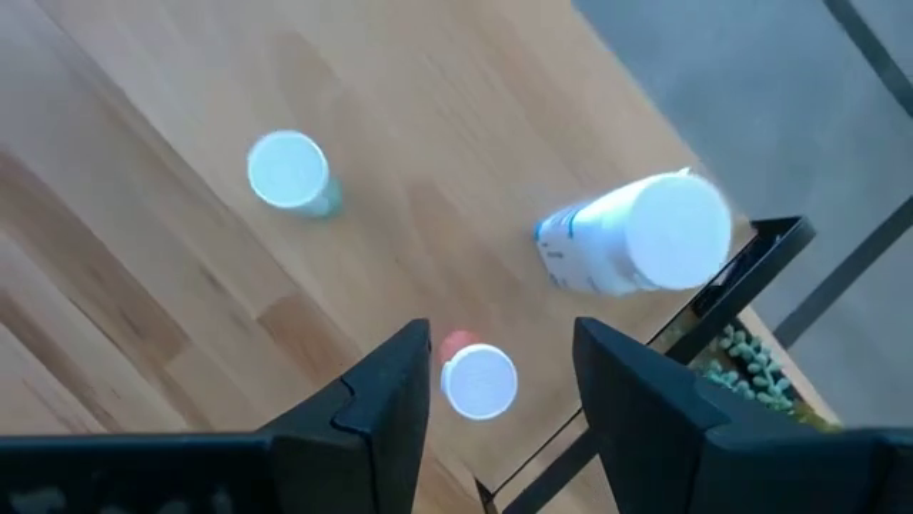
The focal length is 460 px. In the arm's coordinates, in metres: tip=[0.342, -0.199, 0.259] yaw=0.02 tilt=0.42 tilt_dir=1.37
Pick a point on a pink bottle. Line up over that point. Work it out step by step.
Pink bottle: at (478, 381)
Where the gripper would land: (464, 308)
Gap right in the picture ≈ 0.000 m
Gap up in the picture ≈ -0.023 m
Picture right, in the arm's axes = (cos(yaw), sin(yaw)) = (cos(0.02), sin(0.02)) = (1.000, 0.020)
Picture up, in the arm's axes = (-sin(yaw), cos(yaw)) = (-0.020, 1.000)
Move = gap right * picture right + gap up * picture up = 0.000 * (1.000, 0.020) + (-0.023) * (-0.020, 1.000) = (0.000, -0.023) m
Target = tip + move = (0.342, -0.199) + (0.000, -0.023) = (0.342, -0.222) m
Distance to move = sqrt(0.000^2 + (-0.023)^2) = 0.023 m
Lined up before moving (within 0.02 m)? 0.023 >= 0.02, so no
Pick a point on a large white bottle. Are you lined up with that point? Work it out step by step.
Large white bottle: at (641, 236)
Where the gripper would land: (464, 308)
Gap right in the picture ≈ 0.051 m
Gap up in the picture ≈ 0.028 m
Picture right, in the arm's axes = (cos(yaw), sin(yaw)) = (cos(0.02), sin(0.02)) = (1.000, 0.020)
Picture up, in the arm's axes = (-sin(yaw), cos(yaw)) = (-0.020, 1.000)
Move = gap right * picture right + gap up * picture up = 0.051 * (1.000, 0.020) + 0.028 * (-0.020, 1.000) = (0.050, 0.029) m
Target = tip + move = (0.342, -0.199) + (0.050, 0.029) = (0.392, -0.170) m
Distance to move = sqrt(0.050^2 + 0.029^2) = 0.058 m
Lined up (within 0.02 m)? 0.058 >= 0.02, so no
